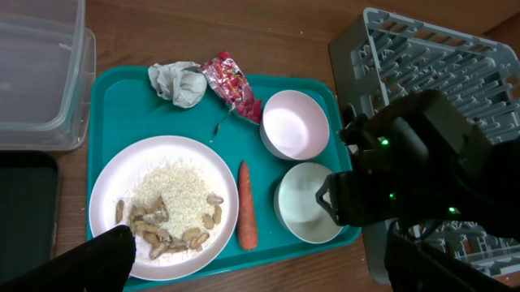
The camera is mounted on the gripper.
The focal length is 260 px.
To grasp the teal tray located at x=134, y=117, the jaws have to slide left.
Compared with the fingertips, the white plate located at x=158, y=149 sits off to the side by 143 millimeters to the left.
The left-right offset of the white tissue located at x=179, y=84 with respect to the end effector is 120 millimeters to the left.
The forward distance from the fingertips along the tool axis to the white plate located at x=158, y=149 is 257 millimeters.
